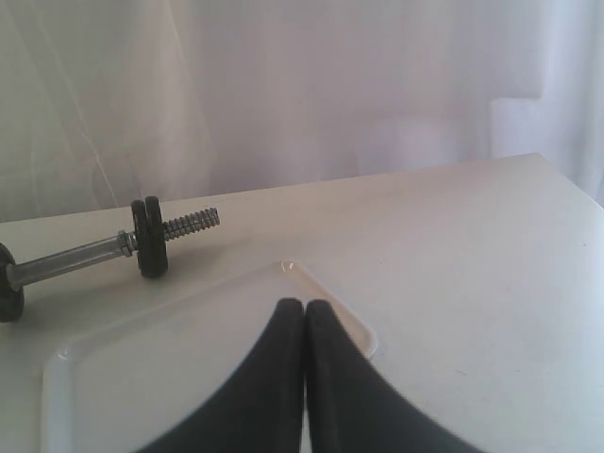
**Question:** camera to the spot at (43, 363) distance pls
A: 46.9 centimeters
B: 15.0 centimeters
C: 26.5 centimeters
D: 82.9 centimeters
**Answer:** A

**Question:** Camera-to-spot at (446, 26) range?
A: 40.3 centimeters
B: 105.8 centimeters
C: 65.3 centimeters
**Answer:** C

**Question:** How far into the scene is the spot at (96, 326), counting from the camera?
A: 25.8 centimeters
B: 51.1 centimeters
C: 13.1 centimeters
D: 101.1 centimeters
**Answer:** B

